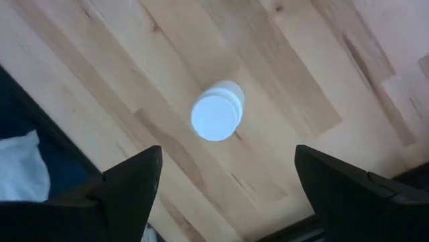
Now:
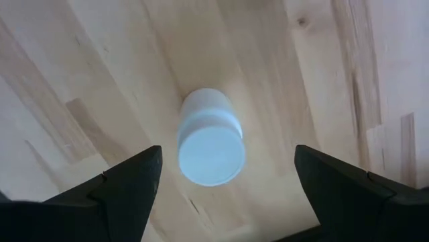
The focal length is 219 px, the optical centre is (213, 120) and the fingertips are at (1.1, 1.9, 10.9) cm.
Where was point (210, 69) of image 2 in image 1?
[218, 66]
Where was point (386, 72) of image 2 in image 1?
[378, 23]
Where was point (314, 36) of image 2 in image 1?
[294, 16]
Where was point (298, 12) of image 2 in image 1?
[274, 3]
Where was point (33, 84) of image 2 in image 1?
[115, 105]
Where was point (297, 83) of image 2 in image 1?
[292, 57]
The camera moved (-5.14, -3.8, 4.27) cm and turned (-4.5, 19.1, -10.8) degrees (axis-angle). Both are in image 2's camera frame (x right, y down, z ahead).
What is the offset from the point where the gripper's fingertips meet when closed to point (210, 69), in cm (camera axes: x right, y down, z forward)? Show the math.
Match in image 1: (218, 66)
Lens distortion: small
Without the rotation = (218, 66) rotated by (4.5, -19.1, 10.8) degrees = (155, 39)
Parallax in x = 155 - 210 = -55 px
Pixels from centre = 155 - 213 = -58 px
Depth = (focal length * move right - pixels from centre * move ahead) / parallax = (219 * (-5.14) - (-58) * 4.27) / (-55) = (-1125.66 - (-247.66)) / (-55) = -878 / (-55) = 16.0 cm
Right of the camera = (x - centre x) * depth / focal length = (210 - 213) * 16.0 / 219 = -0.2 cm
Down from the camera = (y - centre y) * depth / focal length = (69 - 120) * 16.0 / 219 = -3.7 cm
From the fingertips = (right, down, depth) - fingertips = (-0.2, -3.7, 16.0) - (1.1, 1.9, 10.9) = (-1.3, -5.6, 5.1) cm
Between the fingers? no
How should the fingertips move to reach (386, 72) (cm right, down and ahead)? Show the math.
Match in image 1: (378, 23)
Lens distortion: small
Without the rotation = (378, 23) rotated by (4.5, -19.1, 10.8) degrees = (300, 43)
Parallax in x = 300 - 386 = -86 px
Pixels from centre = 300 - 213 = 87 px
Depth = (focal length * move right - pixels from centre * move ahead) / parallax = (219 * (-5.14) - 87 * 4.27) / (-86) = (-1125.66 - 371.49) / (-86) = -1497.15 / (-86) = 17.4 cm
Right of the camera ≈ 14.0 cm
Down from the camera ≈ -3.9 cm
From the fingertips = (right, down, depth) - fingertips = (14.0, -3.9, 17.4) - (1.1, 1.9, 10.9) = (12.9, -5.8, 6.5) cm
Between the fingers? no
